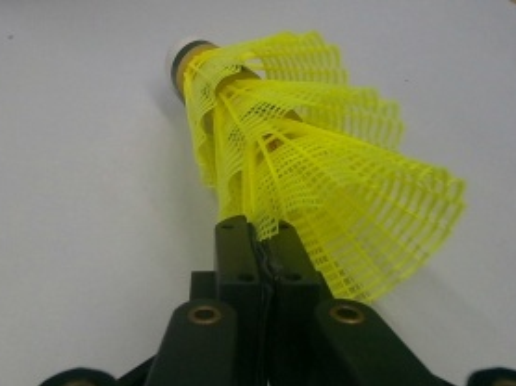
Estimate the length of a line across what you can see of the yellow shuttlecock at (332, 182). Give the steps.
Actual size ≈ 12.7 cm
Endpoints: (185, 45), (421, 266)
Size in pixels = √((421 − 185)² + (266 − 45)²) = 323 px
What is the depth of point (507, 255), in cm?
15.3
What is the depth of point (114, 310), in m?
0.132
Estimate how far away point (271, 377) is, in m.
0.080
